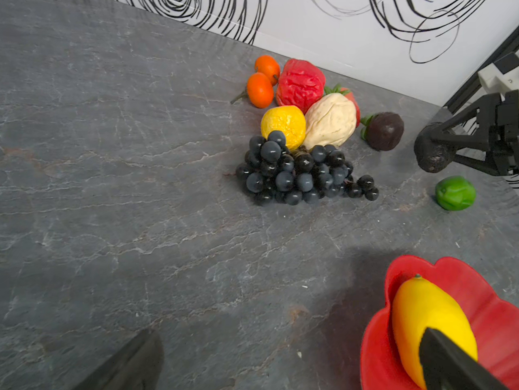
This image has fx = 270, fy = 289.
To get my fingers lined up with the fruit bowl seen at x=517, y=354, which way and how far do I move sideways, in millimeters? right 229 mm
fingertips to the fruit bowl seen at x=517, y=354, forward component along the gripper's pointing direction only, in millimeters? 110 mm
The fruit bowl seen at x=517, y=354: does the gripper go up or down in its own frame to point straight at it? down
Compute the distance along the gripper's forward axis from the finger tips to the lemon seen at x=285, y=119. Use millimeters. 251 mm
